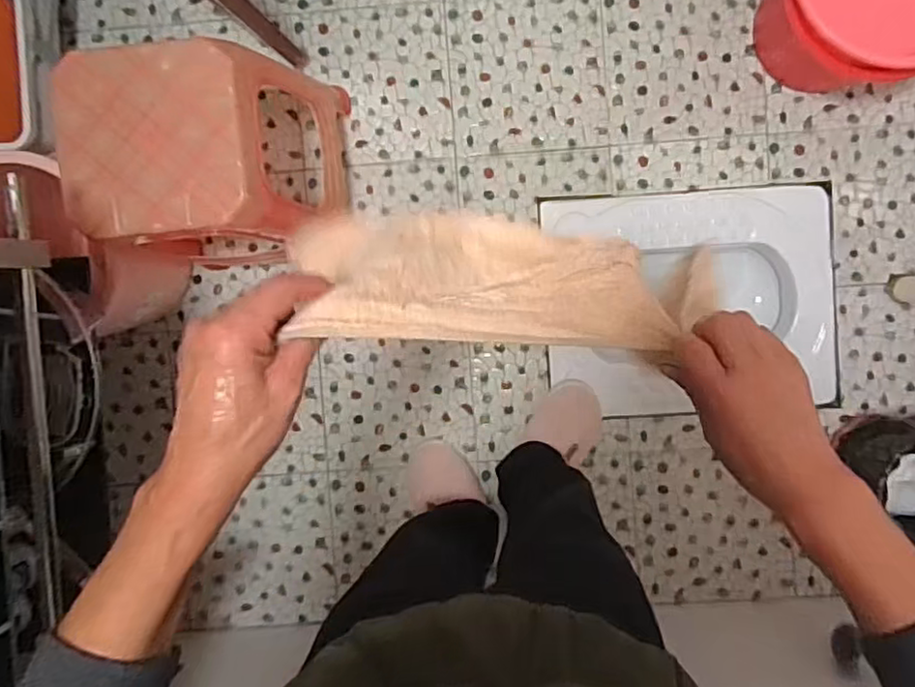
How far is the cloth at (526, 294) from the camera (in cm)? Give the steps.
Edge pixels: (296, 269), (717, 294)
Real span ~ 30.1 cm
Span in pixels = sqrt((717 - 296)**2 + (294 - 269)**2) = 422 px
Focal length ~ 640 px
Distance = focal length * real span / span in pixels = 640 * 30.1 / 422 = 45.6 cm
